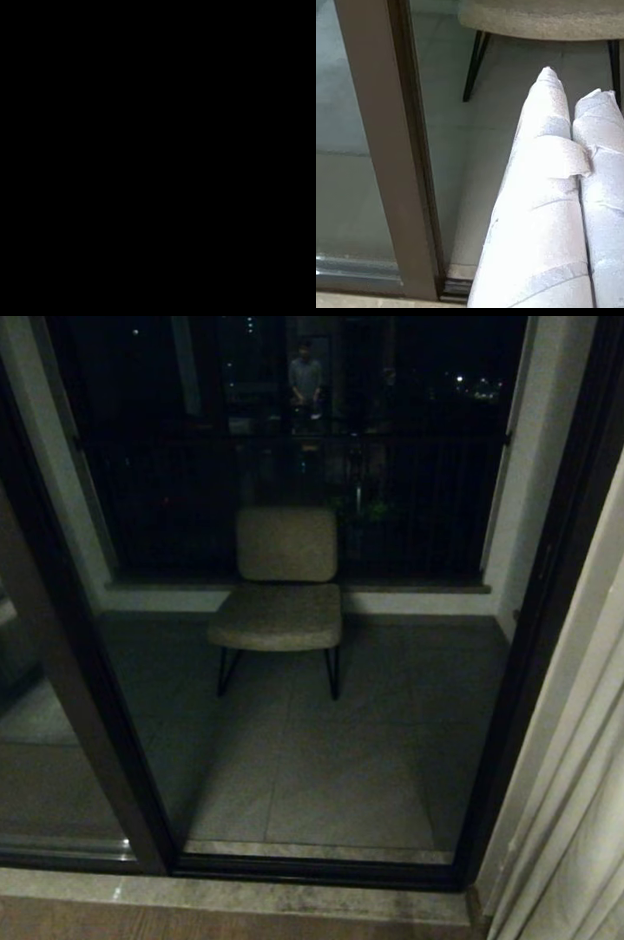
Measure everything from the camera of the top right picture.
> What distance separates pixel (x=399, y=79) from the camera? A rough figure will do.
~0.9 m
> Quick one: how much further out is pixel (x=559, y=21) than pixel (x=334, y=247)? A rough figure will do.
~0.4 m
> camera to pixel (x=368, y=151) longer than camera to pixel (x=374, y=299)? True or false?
false
